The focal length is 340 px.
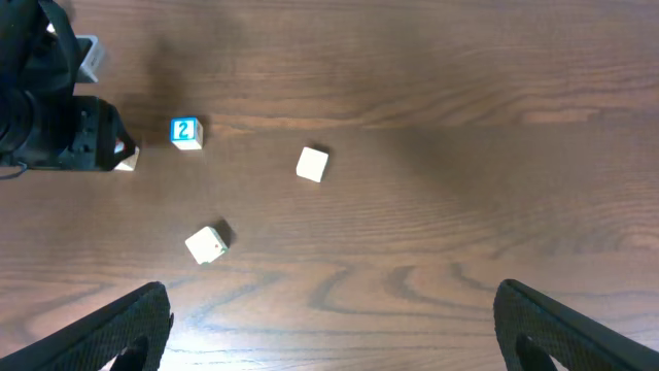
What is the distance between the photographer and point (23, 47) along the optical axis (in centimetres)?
22.8

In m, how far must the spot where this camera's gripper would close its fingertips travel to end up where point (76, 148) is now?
0.306

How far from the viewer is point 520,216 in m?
0.429

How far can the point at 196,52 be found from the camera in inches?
18.17

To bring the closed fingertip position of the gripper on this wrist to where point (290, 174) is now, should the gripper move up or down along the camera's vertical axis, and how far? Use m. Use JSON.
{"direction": "up", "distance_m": 0.046}

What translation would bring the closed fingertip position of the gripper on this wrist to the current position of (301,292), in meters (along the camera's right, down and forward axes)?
(-0.029, 0.092, 0.296)

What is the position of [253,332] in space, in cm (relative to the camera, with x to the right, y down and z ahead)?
(-8.2, 16.8, 37.8)

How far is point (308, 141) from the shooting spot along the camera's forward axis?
438mm

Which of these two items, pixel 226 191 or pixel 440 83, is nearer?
pixel 226 191

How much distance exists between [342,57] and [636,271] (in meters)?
0.474

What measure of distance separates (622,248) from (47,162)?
649 millimetres

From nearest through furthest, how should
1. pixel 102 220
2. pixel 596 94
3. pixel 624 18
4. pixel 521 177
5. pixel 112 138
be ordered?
1. pixel 112 138
2. pixel 102 220
3. pixel 521 177
4. pixel 596 94
5. pixel 624 18

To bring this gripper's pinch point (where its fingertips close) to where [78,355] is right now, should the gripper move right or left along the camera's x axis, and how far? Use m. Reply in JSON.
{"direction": "left", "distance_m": 0.048}

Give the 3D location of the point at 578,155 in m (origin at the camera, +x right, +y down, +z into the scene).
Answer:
(0.346, -0.039, 0.455)

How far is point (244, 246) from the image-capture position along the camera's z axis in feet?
1.314

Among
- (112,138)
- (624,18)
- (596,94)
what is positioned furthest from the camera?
(624,18)

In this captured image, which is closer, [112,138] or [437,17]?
[112,138]

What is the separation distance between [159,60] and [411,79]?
35.0 cm

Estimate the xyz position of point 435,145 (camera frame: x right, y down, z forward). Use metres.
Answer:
(0.145, -0.051, 0.446)

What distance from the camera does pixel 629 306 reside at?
1.339 feet

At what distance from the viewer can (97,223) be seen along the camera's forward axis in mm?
397

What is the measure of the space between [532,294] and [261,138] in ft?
1.277

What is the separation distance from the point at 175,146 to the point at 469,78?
412mm

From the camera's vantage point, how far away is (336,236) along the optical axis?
0.410 meters

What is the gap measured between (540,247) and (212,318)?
409 millimetres

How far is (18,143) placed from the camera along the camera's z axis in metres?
0.252

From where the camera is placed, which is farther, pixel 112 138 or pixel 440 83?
pixel 440 83
